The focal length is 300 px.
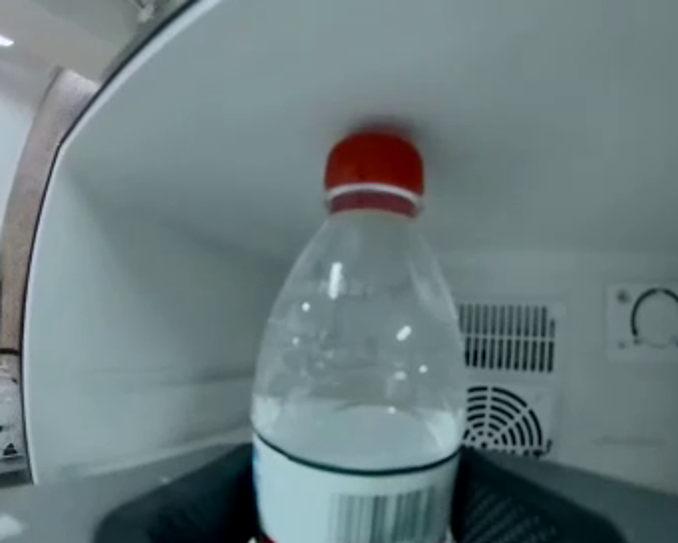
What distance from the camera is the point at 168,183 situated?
0.137 metres

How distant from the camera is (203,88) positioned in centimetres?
8.4

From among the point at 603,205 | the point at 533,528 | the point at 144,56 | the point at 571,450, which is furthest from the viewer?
the point at 571,450

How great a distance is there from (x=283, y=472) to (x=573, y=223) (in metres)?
0.169

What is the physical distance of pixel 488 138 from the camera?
0.297 ft

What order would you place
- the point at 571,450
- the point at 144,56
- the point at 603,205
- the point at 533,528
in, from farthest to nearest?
the point at 571,450 → the point at 603,205 → the point at 144,56 → the point at 533,528

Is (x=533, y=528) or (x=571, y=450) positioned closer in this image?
(x=533, y=528)

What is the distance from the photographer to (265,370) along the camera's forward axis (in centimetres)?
7.9

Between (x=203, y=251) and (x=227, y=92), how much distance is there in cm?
13.0

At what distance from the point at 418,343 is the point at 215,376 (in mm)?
174

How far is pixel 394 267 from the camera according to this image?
3.08 inches

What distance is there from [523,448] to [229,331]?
0.739 feet

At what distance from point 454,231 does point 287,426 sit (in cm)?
14.5

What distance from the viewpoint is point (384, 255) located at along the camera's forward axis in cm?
8.0

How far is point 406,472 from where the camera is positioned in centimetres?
5.6

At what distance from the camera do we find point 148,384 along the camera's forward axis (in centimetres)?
15.3

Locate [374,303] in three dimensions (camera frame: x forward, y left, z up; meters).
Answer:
(0.074, -0.009, -0.008)

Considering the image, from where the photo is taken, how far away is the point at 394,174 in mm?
83

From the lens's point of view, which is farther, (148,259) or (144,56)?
(148,259)

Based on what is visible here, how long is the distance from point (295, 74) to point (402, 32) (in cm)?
3.1

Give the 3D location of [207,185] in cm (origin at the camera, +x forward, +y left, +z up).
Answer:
(14.0, 6.4, 4.3)

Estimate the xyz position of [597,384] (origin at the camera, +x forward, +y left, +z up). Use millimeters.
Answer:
(153, -174, -72)

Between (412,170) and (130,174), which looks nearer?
(412,170)
